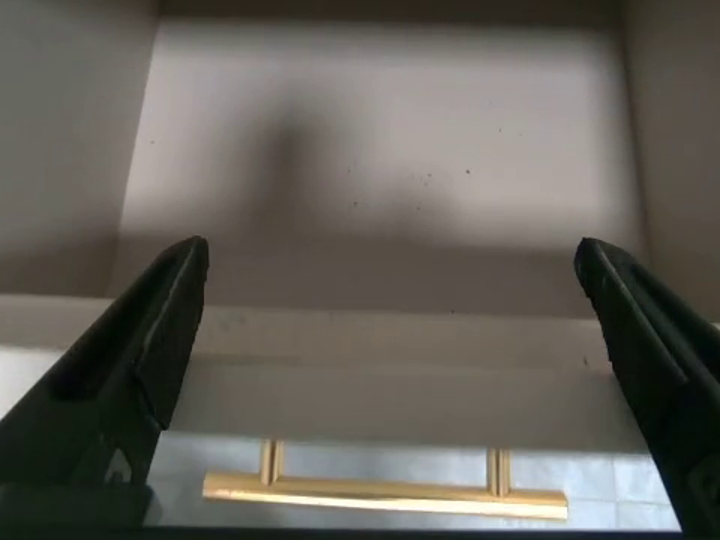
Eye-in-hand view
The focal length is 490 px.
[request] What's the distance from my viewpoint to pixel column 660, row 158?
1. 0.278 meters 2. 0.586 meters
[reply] 1. 0.278 meters
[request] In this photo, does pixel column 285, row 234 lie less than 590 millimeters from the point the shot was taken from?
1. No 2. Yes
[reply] 2. Yes
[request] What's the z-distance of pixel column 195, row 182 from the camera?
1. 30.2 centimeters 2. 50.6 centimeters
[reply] 1. 30.2 centimeters
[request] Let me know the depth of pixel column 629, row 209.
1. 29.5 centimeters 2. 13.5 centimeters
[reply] 1. 29.5 centimeters
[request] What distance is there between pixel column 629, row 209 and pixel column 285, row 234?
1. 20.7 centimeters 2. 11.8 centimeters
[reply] 1. 20.7 centimeters
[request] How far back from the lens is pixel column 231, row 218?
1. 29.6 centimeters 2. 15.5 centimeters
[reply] 1. 29.6 centimeters
